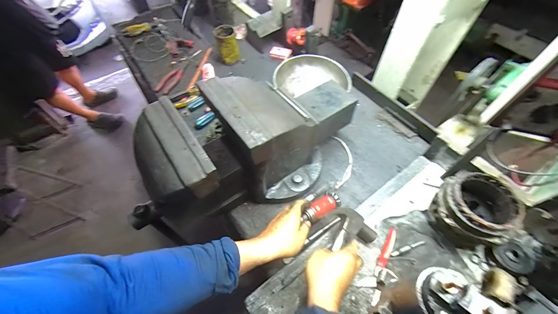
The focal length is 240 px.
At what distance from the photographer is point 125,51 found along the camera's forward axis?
1055mm

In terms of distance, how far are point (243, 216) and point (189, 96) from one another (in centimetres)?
46.5

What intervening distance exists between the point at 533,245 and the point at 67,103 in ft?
7.421

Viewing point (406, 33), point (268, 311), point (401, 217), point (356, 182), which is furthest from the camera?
point (406, 33)

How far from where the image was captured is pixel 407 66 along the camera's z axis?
791mm

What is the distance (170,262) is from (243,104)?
28.3cm

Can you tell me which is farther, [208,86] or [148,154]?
[208,86]

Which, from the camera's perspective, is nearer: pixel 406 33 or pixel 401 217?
pixel 401 217

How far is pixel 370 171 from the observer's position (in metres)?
0.683

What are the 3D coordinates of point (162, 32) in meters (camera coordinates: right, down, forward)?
(-0.507, -0.541, 1.066)

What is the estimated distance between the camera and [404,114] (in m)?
0.742

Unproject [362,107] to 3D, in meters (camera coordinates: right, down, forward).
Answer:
(0.272, -0.161, 0.802)

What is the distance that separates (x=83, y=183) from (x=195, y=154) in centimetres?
146.8

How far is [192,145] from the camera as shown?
0.390 m

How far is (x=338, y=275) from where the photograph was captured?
0.392 meters

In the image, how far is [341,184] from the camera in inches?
25.64

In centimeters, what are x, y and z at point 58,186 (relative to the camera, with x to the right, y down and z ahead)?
(-132.7, 18.0, 147.4)

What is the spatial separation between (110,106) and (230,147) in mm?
1808

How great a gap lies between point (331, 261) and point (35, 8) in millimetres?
1681

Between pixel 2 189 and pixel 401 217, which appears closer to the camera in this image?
pixel 401 217

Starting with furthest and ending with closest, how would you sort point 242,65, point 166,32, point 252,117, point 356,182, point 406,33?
point 166,32 → point 242,65 → point 406,33 → point 356,182 → point 252,117

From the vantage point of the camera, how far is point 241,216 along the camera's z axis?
1.982 ft

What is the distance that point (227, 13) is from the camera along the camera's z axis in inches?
40.58
